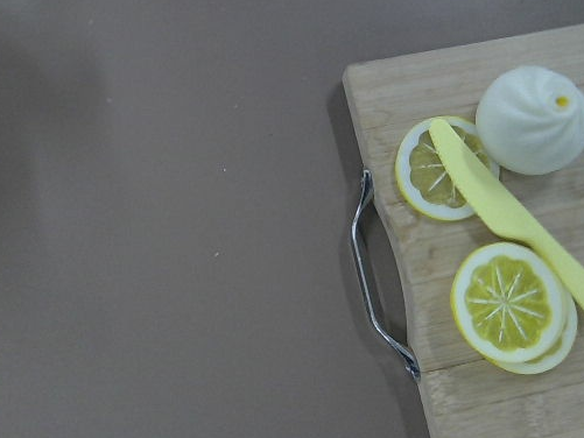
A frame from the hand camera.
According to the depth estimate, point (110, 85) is 328 mm from the camera.
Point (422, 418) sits 314 mm from the camera.
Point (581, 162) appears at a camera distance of 330 mm.
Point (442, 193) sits 313 mm from the camera.
